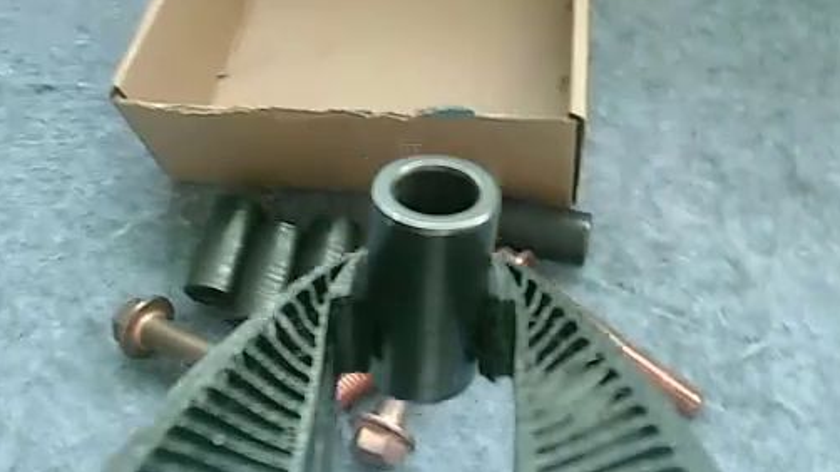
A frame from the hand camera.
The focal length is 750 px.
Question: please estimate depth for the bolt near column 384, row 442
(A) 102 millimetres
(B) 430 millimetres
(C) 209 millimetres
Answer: (C) 209 millimetres

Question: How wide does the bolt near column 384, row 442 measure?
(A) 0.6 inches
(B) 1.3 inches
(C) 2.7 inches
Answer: (A) 0.6 inches

